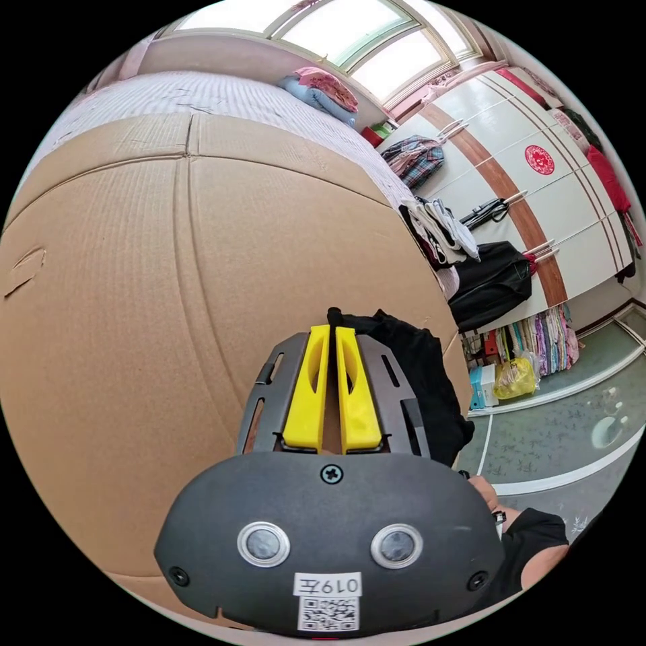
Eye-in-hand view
I need to know which of the spot at (238,393) and the spot at (376,278) is farther from the camera.
Answer: the spot at (376,278)
I'd like the distance from the camera to the spot at (447,439).
Answer: 0.287 meters
Which of the spot at (250,336) and the spot at (438,213) is the camera farther from?
Answer: the spot at (438,213)
How far away from the viewer does the spot at (256,216) sit?
Answer: 0.260 meters
Compute the depth of the spot at (253,354) in camera coordinates.
Answer: 0.198 meters
Quick check: how far is the spot at (438,213) from the spot at (250,336)?
Answer: 0.945 meters
